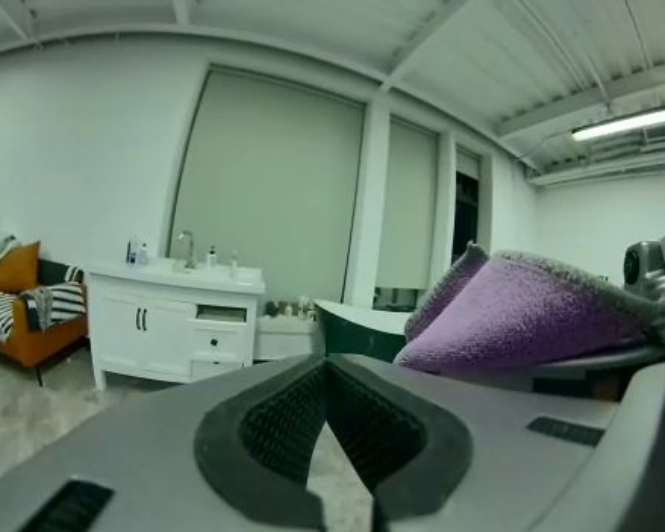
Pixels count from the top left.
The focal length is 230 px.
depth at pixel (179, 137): 1.3 m.
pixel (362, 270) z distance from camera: 2.0 m.
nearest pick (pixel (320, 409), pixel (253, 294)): Pixel (320, 409).
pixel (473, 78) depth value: 1.6 m.
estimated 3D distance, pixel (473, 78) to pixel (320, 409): 2.8 m.
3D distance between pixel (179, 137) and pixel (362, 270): 1.8 m.
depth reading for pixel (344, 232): 2.1 m.
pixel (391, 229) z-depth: 2.2 m.
